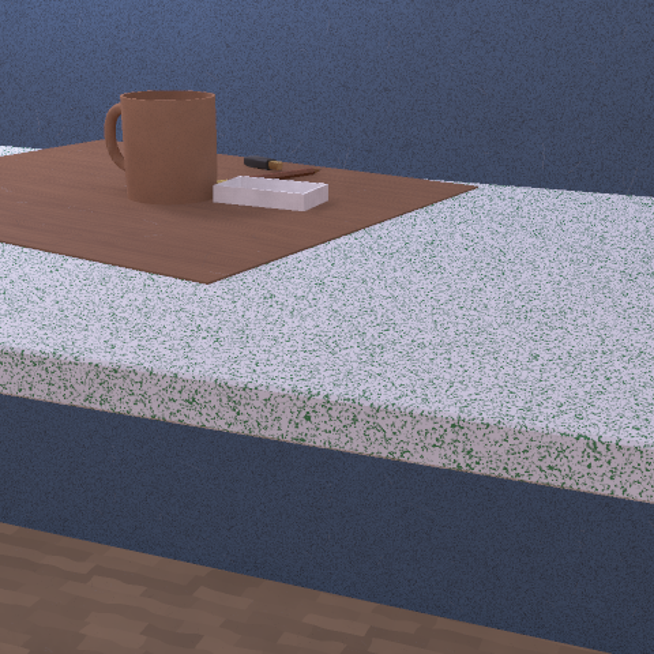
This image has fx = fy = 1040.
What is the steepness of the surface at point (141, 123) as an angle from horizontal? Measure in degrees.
90
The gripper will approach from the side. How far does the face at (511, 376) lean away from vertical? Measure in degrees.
90
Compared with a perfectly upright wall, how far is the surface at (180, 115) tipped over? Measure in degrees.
0
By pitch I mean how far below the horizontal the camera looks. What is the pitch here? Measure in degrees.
19
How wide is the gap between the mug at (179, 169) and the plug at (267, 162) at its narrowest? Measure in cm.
10.6
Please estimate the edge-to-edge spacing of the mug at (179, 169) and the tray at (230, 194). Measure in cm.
0.7
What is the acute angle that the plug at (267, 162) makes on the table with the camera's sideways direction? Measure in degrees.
43
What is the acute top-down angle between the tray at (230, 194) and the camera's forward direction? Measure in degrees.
66
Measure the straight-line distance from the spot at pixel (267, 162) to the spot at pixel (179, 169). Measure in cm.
17.7
